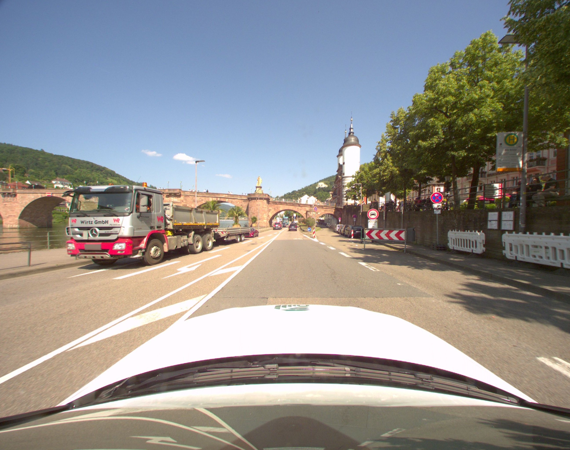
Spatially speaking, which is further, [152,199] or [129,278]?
[152,199]

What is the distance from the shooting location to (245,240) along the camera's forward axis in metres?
21.3

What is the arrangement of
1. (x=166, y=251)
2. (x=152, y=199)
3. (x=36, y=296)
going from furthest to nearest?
(x=166, y=251)
(x=152, y=199)
(x=36, y=296)

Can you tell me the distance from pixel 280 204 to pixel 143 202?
2273 inches

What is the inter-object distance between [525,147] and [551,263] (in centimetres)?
365

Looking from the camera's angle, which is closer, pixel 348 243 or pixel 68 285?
pixel 68 285

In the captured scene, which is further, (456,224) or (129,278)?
(456,224)

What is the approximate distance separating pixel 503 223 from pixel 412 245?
569cm

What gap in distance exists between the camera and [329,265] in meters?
7.68

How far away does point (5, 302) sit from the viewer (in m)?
4.54

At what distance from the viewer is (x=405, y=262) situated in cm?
834

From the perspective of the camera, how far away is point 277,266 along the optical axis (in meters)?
7.85

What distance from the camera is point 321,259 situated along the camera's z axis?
9166mm

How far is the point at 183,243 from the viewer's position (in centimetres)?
1072

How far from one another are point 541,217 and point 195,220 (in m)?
13.7

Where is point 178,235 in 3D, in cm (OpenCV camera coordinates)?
(-595, 60, 1142)

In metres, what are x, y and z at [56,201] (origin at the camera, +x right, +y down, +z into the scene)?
(-81.49, -7.75, 74.83)

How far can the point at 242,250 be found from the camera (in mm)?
13175

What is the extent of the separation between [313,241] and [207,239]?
366 inches

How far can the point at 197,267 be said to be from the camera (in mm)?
7860

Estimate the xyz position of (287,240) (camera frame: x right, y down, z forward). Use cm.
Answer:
(-9, 159, 1987)

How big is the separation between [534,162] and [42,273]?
54163 mm

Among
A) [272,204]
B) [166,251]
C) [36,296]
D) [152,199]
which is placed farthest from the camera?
[272,204]
